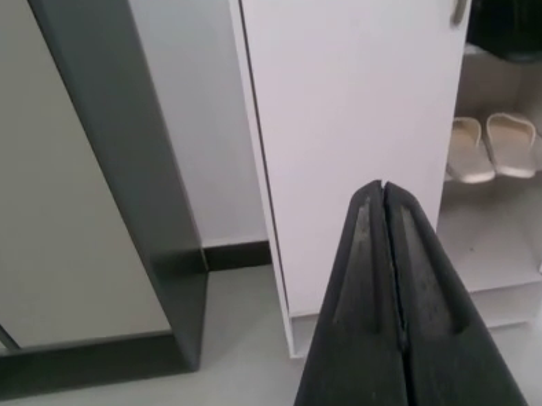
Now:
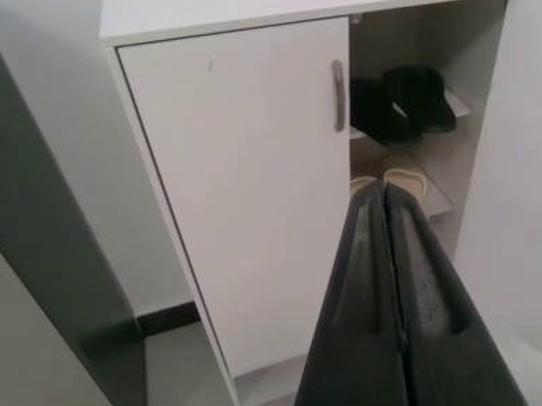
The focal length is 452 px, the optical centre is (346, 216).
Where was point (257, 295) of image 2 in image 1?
[338, 222]
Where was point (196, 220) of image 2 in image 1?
[288, 116]
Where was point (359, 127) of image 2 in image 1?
[477, 43]
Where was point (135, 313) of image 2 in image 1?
[203, 243]
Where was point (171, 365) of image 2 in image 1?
[230, 303]
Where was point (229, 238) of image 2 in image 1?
[319, 145]
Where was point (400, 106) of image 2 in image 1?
[525, 30]
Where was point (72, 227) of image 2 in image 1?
[154, 131]
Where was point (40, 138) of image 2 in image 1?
[136, 32]
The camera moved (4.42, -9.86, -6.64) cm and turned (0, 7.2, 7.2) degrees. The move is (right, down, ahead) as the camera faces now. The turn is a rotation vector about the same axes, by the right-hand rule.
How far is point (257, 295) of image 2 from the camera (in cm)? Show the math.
In image 1: (338, 222)
Lens distortion: small
With the camera's turn undone = (338, 222) rotated by (0, -7.2, -7.2) degrees = (282, 227)
Disparity in y = 227 − 295 = -68 px
Pixels from centre = 227 − 216 = 11 px
Depth = (focal length × move down − pixels from centre × move ahead) ÷ disparity = (452 × (-9.86) − 11 × (-6.64)) ÷ (-68) = (-4456.72 − (-73.04)) ÷ (-68) = -4383.68 ÷ (-68) = 64.5 cm
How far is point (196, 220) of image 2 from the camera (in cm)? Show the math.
In image 1: (288, 116)
Lens distortion: small
With the camera's turn undone = (288, 116) rotated by (0, -7.2, -7.2) degrees = (217, 125)
Disparity in y = 125 − 220 = -95 px
Pixels from centre = 125 − 216 = -91 px
Depth = (focal length × move down − pixels from centre × move ahead) ÷ disparity = (452 × (-9.86) − (-91) × (-6.64)) ÷ (-95) = (-4456.72 − 604.24) ÷ (-95) = -5060.96 ÷ (-95) = 53.3 cm
